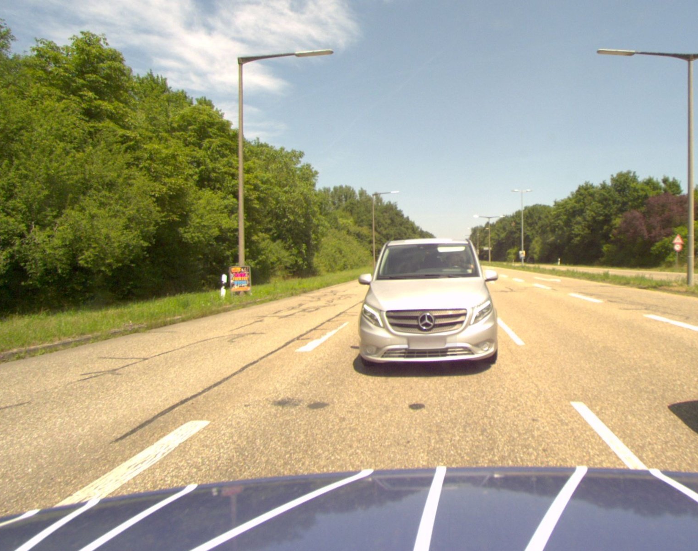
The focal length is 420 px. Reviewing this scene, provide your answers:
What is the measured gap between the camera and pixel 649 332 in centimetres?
729

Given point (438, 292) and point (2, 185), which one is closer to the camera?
point (438, 292)

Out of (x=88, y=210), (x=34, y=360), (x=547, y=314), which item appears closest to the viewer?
(x=34, y=360)

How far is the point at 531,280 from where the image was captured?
24.1 meters

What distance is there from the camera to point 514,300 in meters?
14.0

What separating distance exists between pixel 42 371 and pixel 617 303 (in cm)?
1394

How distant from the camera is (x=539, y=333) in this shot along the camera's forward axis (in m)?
8.01

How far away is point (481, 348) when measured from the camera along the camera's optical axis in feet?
16.2

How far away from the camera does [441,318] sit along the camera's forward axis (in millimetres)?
5027

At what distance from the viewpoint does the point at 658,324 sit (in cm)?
809

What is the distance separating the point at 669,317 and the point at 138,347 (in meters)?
11.9

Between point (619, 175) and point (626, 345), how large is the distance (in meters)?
57.2

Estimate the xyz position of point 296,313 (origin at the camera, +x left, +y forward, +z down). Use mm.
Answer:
(1410, 13597, 1147)

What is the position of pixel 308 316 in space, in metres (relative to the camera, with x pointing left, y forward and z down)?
(0.97, 12.54, 1.17)

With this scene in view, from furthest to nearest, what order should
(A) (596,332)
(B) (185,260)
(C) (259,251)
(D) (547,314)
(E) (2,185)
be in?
1. (C) (259,251)
2. (B) (185,260)
3. (E) (2,185)
4. (D) (547,314)
5. (A) (596,332)

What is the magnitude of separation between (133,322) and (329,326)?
453 cm

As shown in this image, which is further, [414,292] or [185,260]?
[185,260]

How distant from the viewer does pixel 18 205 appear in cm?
1260

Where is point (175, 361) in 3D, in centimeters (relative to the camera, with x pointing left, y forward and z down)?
(275, 788, 143)

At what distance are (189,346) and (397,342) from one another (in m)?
5.37

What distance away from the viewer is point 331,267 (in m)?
46.2

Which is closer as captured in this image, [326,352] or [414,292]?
[414,292]

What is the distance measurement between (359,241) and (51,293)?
181 ft
